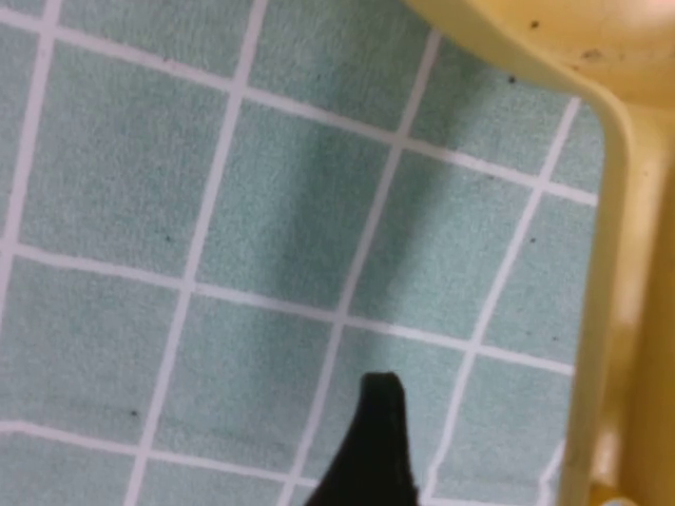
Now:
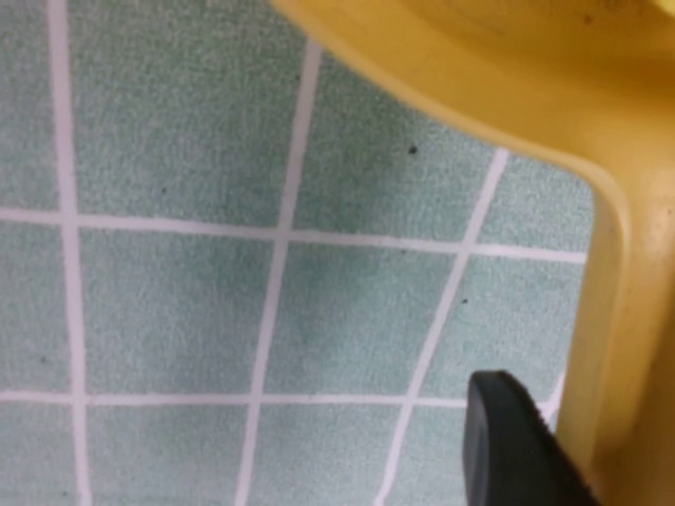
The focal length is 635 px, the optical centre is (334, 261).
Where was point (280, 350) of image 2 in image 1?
[371, 265]
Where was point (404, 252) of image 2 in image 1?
[492, 178]
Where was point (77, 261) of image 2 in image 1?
[231, 135]
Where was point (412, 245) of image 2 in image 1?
[499, 172]
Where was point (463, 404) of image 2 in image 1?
[518, 359]
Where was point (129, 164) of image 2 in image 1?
[299, 50]
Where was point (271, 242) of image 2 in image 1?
[389, 147]
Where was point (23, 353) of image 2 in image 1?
[154, 225]
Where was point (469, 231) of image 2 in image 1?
[545, 167]
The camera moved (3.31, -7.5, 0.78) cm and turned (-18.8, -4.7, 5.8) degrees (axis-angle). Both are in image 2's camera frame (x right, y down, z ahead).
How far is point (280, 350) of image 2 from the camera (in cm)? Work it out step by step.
In image 1: (371, 265)
Lens distortion: small
With the camera's turn undone = (371, 265) rotated by (18.8, 4.7, -5.8) degrees = (417, 42)
Disparity in y = 42 - 350 = -308 px
Pixels from centre = 42 - 261 = -219 px
Depth = (focal length × move down - pixels from centre × move ahead) / disparity = (635 × (-7.5) - (-219) × 0.78) / (-308) = (-4762.5 - (-170.82)) / (-308) = -4591.68 / (-308) = 14.9 cm
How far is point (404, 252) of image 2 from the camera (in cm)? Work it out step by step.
In image 1: (492, 178)
Lens distortion: small
With the camera's turn undone = (492, 178) rotated by (18.8, 4.7, -5.8) degrees = (548, -79)
Disparity in y = -79 - 252 = -331 px
Pixels from centre = -79 - 261 = -340 px
Depth = (focal length × move down - pixels from centre × move ahead) / disparity = (635 × (-7.5) - (-340) × 0.78) / (-331) = (-4762.5 - (-265.2)) / (-331) = -4497.3 / (-331) = 13.6 cm
